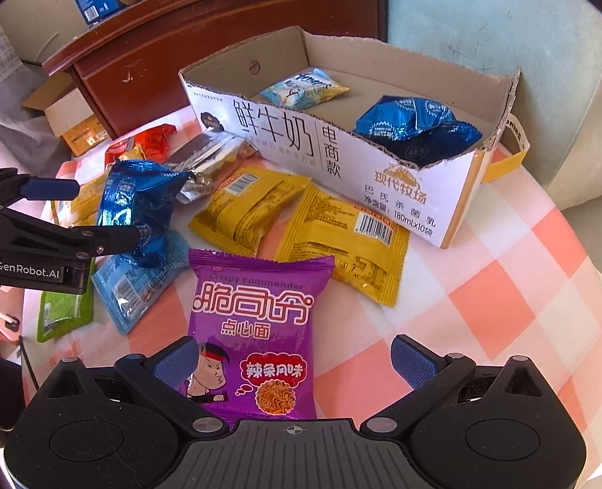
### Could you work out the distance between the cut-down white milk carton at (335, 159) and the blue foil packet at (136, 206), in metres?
0.138 m

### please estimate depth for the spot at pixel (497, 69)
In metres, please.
0.215 m

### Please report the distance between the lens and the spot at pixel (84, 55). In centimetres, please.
23.4 cm

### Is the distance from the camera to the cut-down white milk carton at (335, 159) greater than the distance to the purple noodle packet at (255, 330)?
Yes

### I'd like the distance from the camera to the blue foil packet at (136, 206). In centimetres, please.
17.6 cm

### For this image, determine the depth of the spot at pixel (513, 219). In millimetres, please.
203 mm

